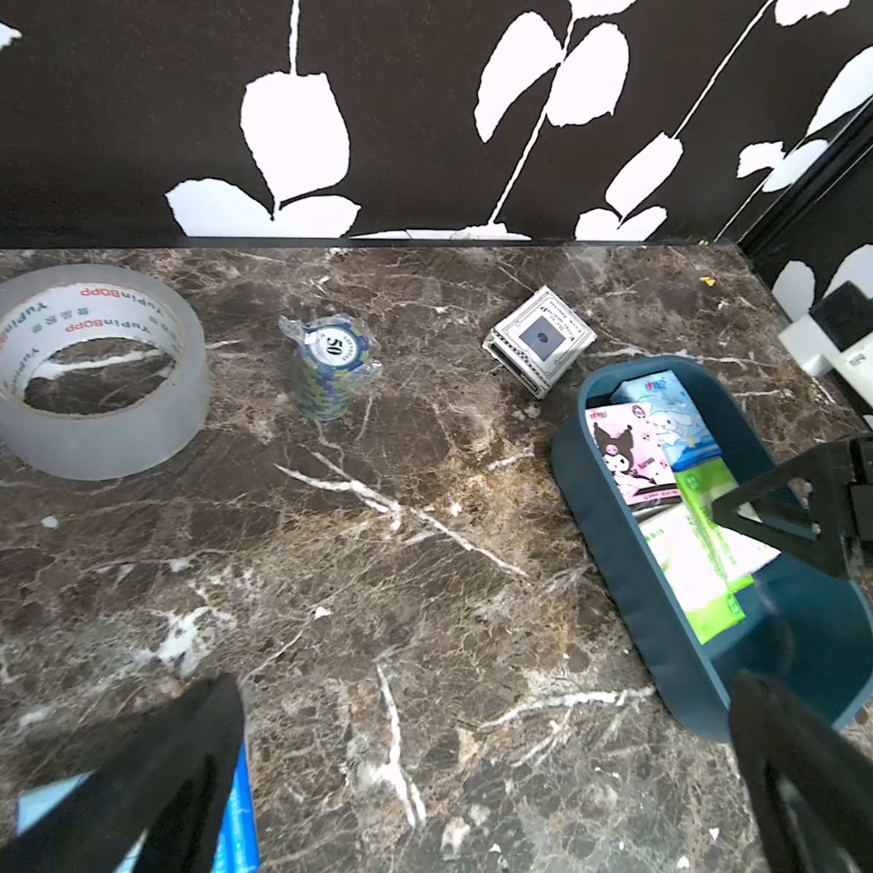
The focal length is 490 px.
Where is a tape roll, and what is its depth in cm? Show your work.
Position in the image: (58, 307)
Opposite edges: (70, 265), (92, 480)
Size in pixels = √((92 - 70)² + (480 - 265)²) = 216 px
Real size ≈ 10.6 cm
Distance from the camera = focal length · real size / size in pixels = 490 · 10.6 / 216 = 24.0 cm
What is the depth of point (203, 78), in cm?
29.8
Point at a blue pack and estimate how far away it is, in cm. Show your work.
Position in the image: (689, 447)
Opposite edges: (635, 379), (708, 460)
Size in pixels = √((708 - 635)² + (460 - 379)²) = 109 px
Real size ≈ 7.7 cm
Distance from the camera = focal length · real size / size in pixels = 490 · 7.7 / 109 = 34.6 cm
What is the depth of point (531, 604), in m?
0.316
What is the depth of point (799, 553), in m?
0.279
